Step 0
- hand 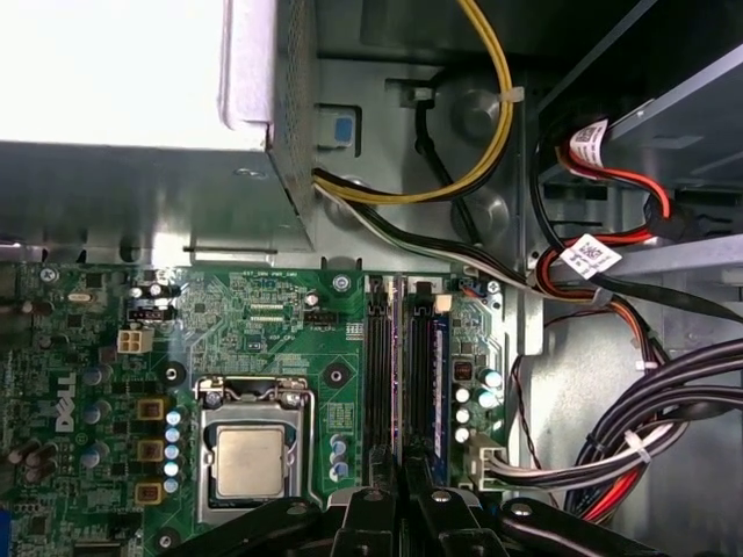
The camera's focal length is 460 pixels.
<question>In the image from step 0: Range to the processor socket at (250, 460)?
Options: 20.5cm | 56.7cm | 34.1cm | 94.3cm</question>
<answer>20.5cm</answer>
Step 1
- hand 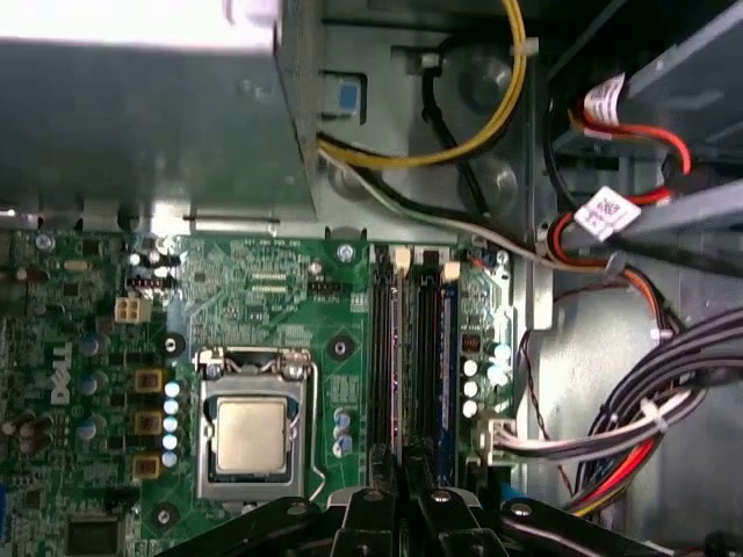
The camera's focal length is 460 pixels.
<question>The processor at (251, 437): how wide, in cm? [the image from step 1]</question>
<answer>3.0cm.</answer>
